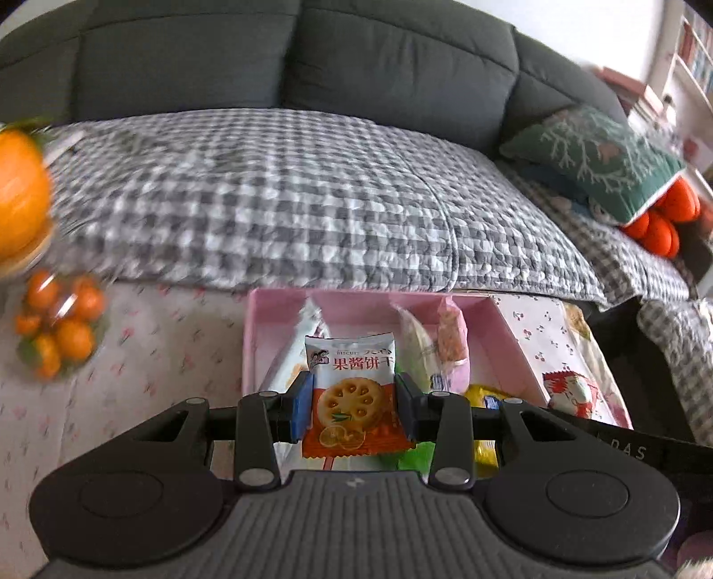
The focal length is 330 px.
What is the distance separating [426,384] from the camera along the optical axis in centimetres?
25.3

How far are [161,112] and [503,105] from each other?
2.813ft

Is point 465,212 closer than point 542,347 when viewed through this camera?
No

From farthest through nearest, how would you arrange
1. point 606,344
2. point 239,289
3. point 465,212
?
point 606,344 → point 465,212 → point 239,289

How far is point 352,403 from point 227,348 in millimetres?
186

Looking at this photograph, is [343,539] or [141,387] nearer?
[343,539]

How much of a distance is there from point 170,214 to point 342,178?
0.214 m

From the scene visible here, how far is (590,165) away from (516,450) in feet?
2.423

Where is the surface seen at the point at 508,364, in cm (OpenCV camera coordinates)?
(15.6, 6.2, 30.3)

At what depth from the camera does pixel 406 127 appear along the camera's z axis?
2.277ft

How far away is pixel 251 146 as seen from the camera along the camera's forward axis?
433 mm

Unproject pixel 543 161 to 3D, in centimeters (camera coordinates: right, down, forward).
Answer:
(44.8, -33.4, 63.8)

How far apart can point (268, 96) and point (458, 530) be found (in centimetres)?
80.3

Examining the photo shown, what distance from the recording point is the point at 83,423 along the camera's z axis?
0.650ft

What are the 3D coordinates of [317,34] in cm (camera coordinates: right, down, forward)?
(-8.2, -61.2, 57.2)

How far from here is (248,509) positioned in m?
0.050

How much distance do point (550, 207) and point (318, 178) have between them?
54.4cm

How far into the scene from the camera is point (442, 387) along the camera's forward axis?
254mm

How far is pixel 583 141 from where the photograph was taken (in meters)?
0.553

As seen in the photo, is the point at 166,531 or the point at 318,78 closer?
the point at 166,531

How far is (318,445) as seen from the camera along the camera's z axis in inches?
5.01

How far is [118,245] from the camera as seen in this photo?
28.2 cm

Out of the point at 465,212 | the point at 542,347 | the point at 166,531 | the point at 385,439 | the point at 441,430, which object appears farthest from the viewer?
the point at 465,212
